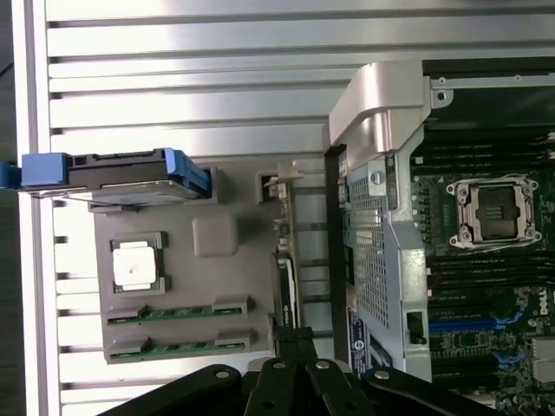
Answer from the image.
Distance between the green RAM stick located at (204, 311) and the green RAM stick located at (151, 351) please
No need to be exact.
Somewhere around 0.07m.

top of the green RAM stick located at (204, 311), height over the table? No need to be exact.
Its top is 0.02m up.

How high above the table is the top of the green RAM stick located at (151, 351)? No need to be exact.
It reaches 0.02m.

